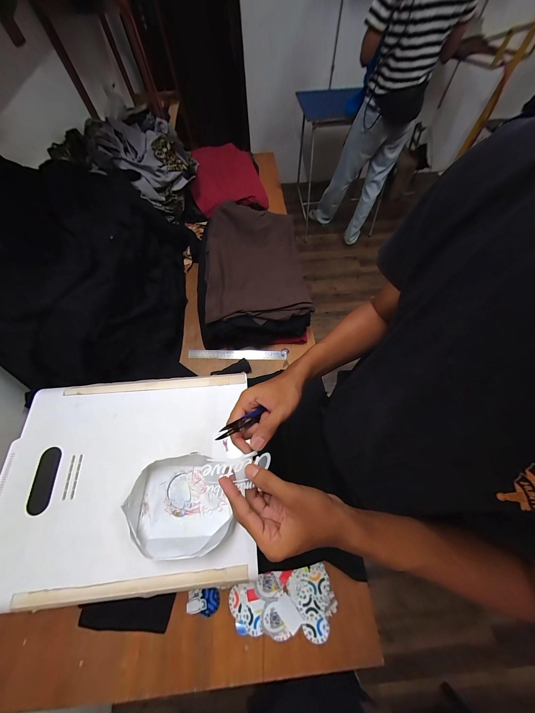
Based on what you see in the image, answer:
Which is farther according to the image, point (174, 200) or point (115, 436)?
point (174, 200)

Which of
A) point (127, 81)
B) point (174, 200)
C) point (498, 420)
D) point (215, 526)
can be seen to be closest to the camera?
point (498, 420)

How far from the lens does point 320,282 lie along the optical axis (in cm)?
193.0

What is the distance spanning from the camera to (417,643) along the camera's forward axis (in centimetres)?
106.9

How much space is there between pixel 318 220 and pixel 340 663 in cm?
254.2

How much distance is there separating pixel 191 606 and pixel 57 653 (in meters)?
0.279

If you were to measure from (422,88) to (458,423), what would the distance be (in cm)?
199.0

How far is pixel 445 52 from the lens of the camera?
1.242 meters

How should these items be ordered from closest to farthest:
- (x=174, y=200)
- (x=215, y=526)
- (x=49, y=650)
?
(x=215, y=526) < (x=49, y=650) < (x=174, y=200)

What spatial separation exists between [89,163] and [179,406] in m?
0.967

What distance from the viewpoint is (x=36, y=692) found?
18.22 inches

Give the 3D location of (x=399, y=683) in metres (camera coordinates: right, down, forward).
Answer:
(0.551, 1.367, 0.987)

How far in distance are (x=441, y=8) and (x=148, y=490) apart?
2.214 metres

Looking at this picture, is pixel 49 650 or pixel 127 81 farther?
pixel 127 81

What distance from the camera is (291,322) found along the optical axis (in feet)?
2.392

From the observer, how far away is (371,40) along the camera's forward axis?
118.9cm

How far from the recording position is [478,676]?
982 mm

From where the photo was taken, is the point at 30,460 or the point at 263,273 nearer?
the point at 30,460

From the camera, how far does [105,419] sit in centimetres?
53.2

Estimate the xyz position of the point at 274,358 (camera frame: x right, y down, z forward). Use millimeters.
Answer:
(24, 5, 787)

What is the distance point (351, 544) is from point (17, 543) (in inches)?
23.49

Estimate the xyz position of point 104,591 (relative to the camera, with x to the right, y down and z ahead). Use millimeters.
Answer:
(-286, 412, 415)

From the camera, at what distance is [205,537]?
43.3cm
